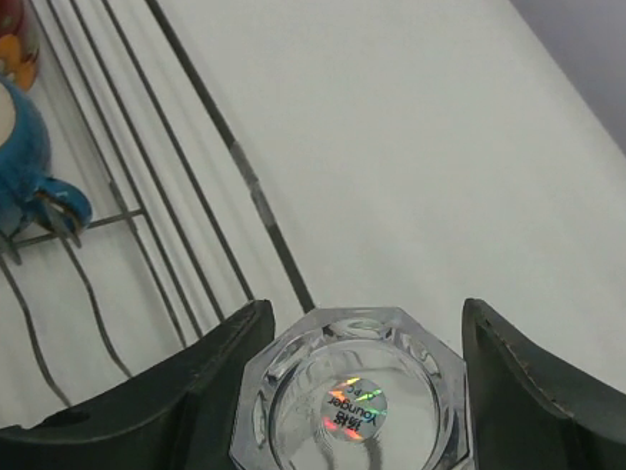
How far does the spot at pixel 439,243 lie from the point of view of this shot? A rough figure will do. 43 centimeters
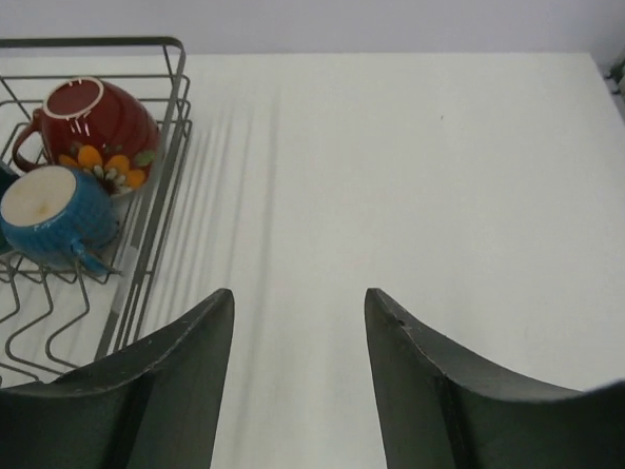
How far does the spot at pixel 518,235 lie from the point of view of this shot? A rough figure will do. 40 centimeters
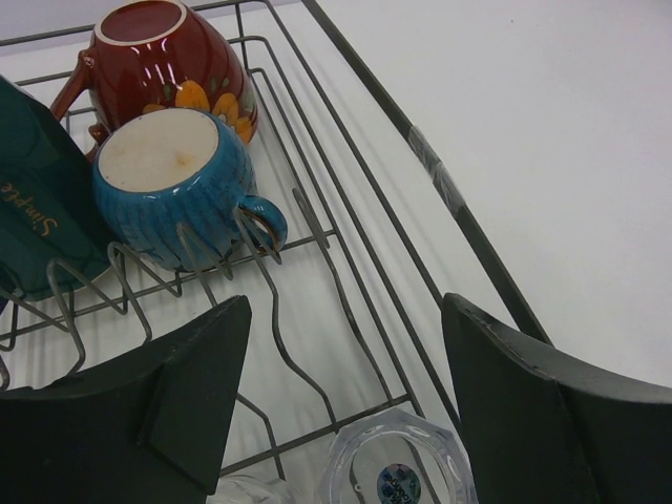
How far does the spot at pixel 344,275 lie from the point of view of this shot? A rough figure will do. 27 centimeters
